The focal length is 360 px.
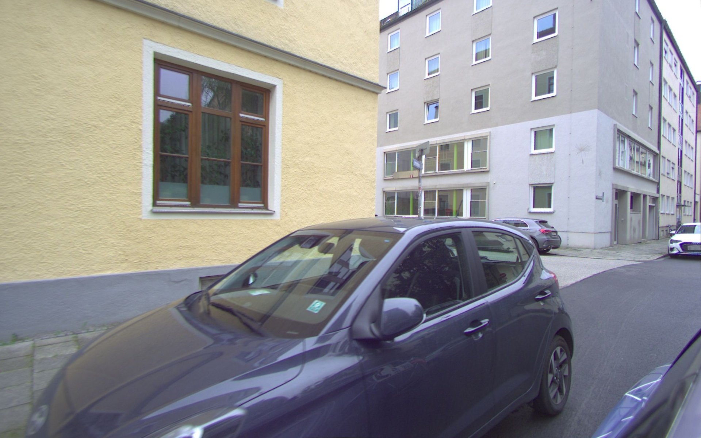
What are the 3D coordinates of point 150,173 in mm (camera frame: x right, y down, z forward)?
(-2516, -518, 4674)

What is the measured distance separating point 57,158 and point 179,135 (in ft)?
5.52

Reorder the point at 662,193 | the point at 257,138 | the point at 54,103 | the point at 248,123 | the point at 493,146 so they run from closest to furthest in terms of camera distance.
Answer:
the point at 54,103 < the point at 248,123 < the point at 257,138 < the point at 493,146 < the point at 662,193

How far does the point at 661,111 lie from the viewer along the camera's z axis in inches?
976

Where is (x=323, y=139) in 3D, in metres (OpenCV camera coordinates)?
(-0.40, -1.28, 6.45)

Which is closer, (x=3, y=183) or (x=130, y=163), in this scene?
(x=3, y=183)

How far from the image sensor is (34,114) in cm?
393

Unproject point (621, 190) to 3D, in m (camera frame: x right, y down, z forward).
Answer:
(15.00, -1.26, 19.74)

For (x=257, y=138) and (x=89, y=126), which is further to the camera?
(x=257, y=138)

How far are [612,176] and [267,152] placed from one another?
721 inches

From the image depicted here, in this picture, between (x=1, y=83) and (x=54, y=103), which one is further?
(x=54, y=103)

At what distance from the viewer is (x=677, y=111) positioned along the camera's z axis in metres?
29.0

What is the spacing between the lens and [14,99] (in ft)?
12.5

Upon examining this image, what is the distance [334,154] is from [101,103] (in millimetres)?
3586

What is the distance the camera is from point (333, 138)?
6.60m

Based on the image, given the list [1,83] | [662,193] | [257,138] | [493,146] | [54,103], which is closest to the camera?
[1,83]

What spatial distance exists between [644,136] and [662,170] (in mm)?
4973

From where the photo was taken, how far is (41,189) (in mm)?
3978

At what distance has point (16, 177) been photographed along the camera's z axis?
3843mm

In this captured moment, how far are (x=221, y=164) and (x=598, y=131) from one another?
1718cm

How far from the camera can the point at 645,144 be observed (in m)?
22.1

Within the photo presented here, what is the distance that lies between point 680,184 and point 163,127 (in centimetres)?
4007

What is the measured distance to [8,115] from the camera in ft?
12.4
